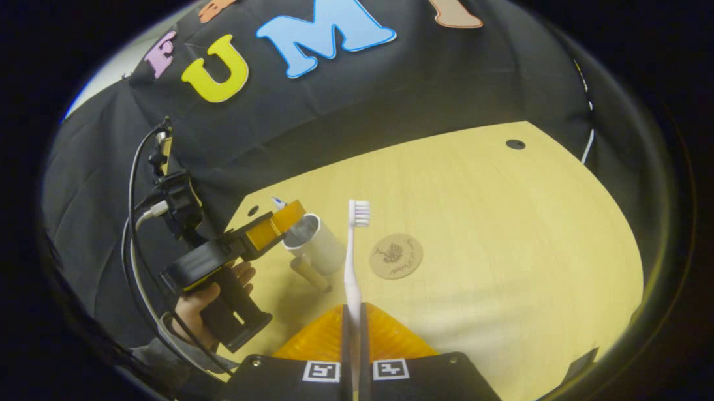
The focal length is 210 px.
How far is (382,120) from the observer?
0.591m

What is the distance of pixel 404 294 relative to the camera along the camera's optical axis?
270 mm

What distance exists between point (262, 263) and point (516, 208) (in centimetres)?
55.6

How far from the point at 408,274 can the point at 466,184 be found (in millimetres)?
250

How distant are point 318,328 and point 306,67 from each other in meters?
0.677

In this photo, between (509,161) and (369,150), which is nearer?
(509,161)

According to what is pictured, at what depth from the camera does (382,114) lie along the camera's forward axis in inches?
22.61

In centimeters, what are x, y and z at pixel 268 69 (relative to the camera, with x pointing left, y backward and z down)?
(27.4, -50.0, -48.6)

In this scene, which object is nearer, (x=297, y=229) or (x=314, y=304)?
(x=314, y=304)

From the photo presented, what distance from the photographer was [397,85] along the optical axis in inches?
19.44

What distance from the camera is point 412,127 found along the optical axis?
58.7cm

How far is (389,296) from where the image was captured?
276mm

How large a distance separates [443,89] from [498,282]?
541 millimetres

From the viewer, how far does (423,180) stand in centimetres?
45.8

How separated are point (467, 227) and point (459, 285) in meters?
0.118

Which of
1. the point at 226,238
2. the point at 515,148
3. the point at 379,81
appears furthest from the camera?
the point at 379,81

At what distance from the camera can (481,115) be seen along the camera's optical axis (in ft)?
1.632

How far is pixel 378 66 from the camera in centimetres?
45.9

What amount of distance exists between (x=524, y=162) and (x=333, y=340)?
0.531m

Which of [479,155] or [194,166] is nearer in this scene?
[479,155]

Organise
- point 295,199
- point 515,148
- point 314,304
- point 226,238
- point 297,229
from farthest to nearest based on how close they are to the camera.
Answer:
point 295,199, point 515,148, point 297,229, point 314,304, point 226,238

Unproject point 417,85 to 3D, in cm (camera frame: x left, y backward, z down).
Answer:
(-16.5, -47.9, -36.5)

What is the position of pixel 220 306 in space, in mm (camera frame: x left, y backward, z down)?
(148, -162, 125)
